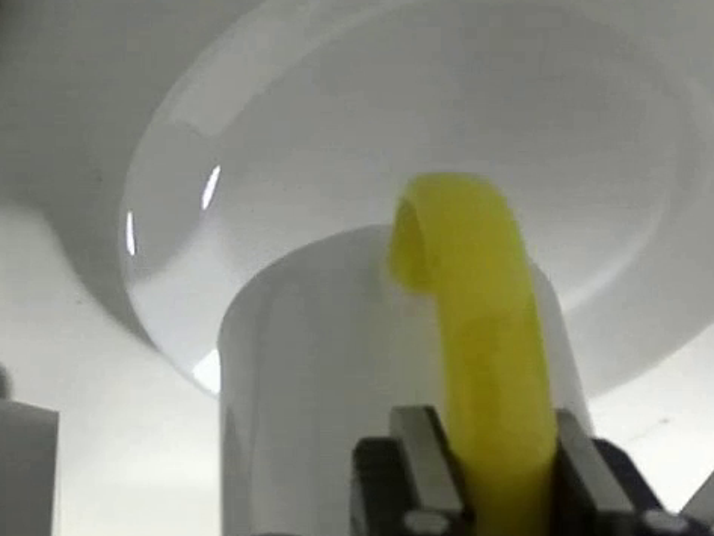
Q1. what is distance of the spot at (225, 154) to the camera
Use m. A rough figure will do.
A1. 0.28

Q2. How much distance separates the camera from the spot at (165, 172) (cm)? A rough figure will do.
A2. 27

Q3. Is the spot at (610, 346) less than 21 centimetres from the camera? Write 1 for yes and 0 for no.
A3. 0

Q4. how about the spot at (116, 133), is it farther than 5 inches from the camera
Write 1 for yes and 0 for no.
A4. 1

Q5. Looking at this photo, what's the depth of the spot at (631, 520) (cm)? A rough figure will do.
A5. 13

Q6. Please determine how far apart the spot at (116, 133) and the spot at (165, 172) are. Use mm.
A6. 18

